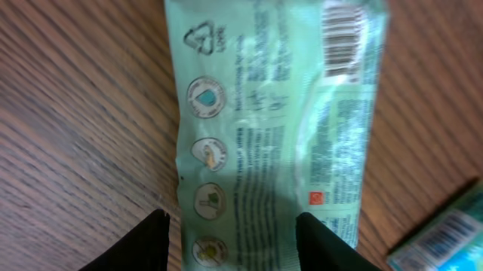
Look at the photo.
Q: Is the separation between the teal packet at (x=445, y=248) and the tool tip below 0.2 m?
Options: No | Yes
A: Yes
